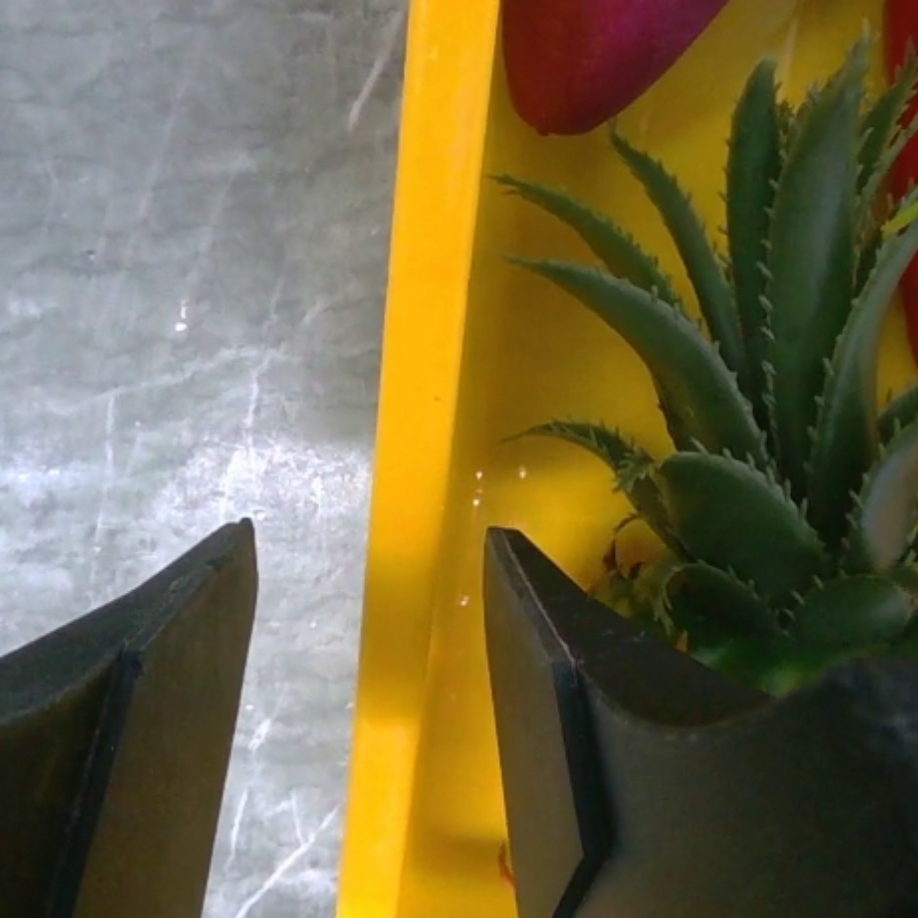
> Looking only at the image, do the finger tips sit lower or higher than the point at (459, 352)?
lower
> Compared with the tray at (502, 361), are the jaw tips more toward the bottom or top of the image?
bottom
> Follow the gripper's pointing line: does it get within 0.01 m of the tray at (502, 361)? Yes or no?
no
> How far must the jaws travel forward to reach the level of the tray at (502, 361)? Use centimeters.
around 5.3 cm
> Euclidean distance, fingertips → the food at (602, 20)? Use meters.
around 0.094 m
